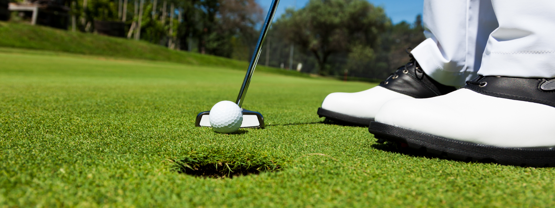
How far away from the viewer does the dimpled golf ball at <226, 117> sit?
46.9 cm.

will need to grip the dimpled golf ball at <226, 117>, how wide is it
4.1 cm.

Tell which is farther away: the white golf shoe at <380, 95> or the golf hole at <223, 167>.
The white golf shoe.

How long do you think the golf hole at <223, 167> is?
11.0 cm.

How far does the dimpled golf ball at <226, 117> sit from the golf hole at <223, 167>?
9.1 cm.

